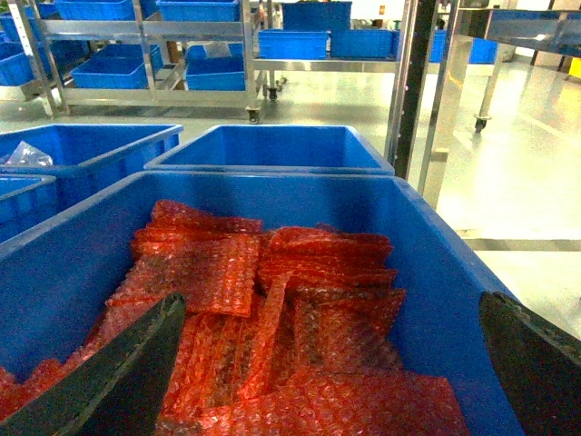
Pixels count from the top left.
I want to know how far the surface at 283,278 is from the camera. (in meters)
Approximately 0.361 meters.
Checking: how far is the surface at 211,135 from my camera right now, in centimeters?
Approximately 82.4 centimeters.
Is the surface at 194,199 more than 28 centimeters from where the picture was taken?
Yes.
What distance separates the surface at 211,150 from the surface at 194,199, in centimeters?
Approximately 33.9 centimeters.
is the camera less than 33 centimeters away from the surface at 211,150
No.
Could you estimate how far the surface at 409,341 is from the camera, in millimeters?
Approximately 344 millimeters.
